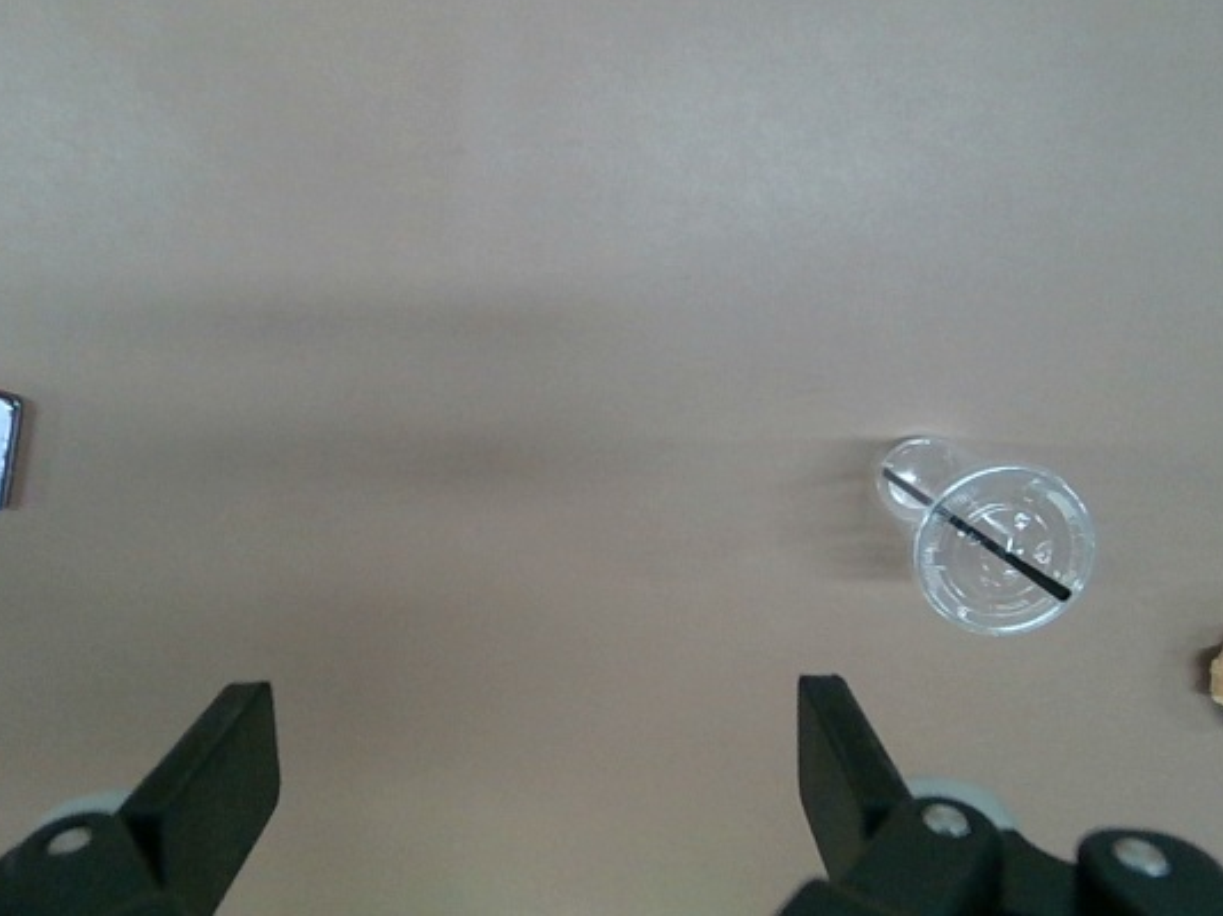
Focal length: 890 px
Q: Compared with the spot now at the image centre, does the plastic cup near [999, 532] slip out of the picture earlier or later when the camera turns left?
A: Earlier
Q: To set a sponge in the opposite half of the image from the plastic cup, should the robot put it in the right or left half?
A: Left
